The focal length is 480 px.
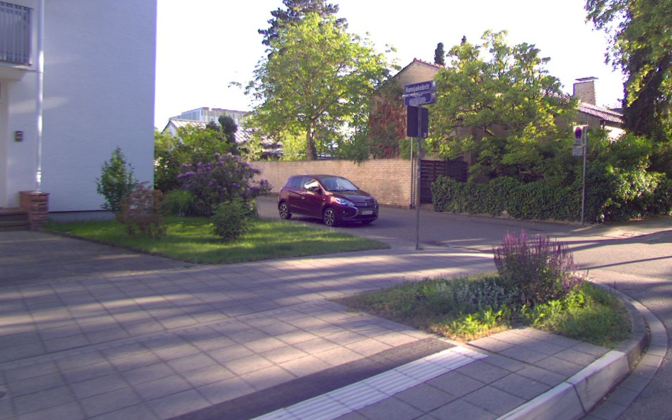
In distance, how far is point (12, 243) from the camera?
8.40 metres

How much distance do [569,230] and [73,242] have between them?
12689 mm

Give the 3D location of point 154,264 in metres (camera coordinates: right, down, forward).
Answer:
(-2.66, 0.76, 7.42)

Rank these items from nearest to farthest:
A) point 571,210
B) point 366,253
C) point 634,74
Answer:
point 366,253, point 571,210, point 634,74

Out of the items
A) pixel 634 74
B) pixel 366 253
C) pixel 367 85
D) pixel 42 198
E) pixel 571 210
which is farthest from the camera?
pixel 367 85

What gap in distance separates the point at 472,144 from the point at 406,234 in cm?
736

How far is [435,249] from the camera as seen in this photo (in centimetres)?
976

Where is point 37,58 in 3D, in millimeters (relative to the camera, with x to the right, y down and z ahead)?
(-5610, -2769, 9369)

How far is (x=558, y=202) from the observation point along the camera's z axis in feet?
51.0

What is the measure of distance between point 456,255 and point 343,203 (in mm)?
5982

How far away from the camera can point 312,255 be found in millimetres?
8389

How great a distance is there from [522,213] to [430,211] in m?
3.89

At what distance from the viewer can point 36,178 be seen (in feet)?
31.1

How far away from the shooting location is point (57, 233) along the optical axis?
362 inches

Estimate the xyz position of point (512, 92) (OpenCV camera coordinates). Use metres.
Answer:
(5.80, -3.68, 15.17)

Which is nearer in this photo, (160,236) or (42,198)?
(160,236)

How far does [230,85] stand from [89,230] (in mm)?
18578

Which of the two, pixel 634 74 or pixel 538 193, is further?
pixel 634 74

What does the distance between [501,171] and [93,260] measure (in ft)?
52.4

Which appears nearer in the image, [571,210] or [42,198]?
[42,198]

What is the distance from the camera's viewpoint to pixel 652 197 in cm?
1692

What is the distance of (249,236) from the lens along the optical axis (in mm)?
10011

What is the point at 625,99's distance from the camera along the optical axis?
20695 mm
